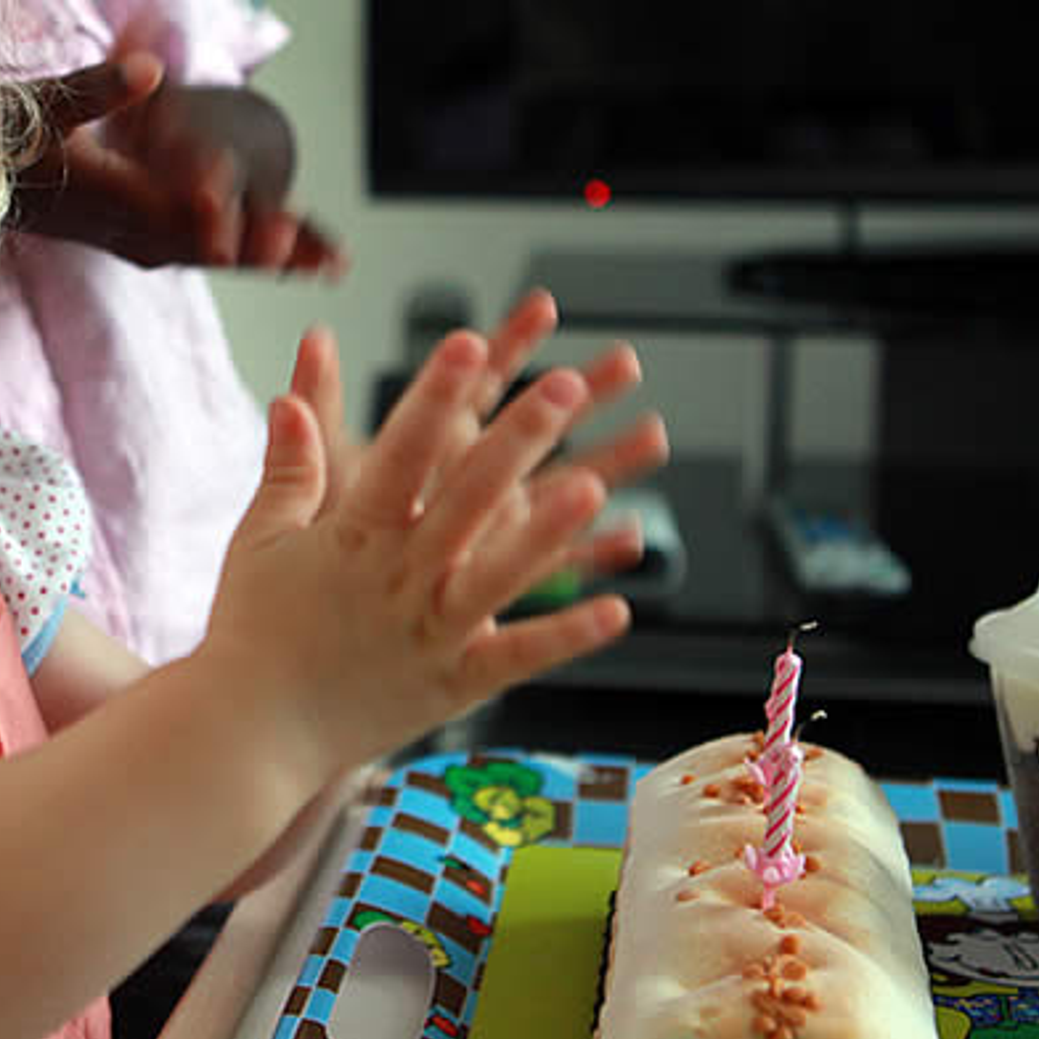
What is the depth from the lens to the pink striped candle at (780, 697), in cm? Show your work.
Edges: (792, 628), (762, 766)
Real size across the view: about 5.3 cm
Size in the image = sqrt((792 - 762)^2 + (766 - 628)^2) = 141 px
Focal length: about 1720 px
Depth = focal length * real size / size in the image = 1720 * 5.3 / 141 = 64.7 cm
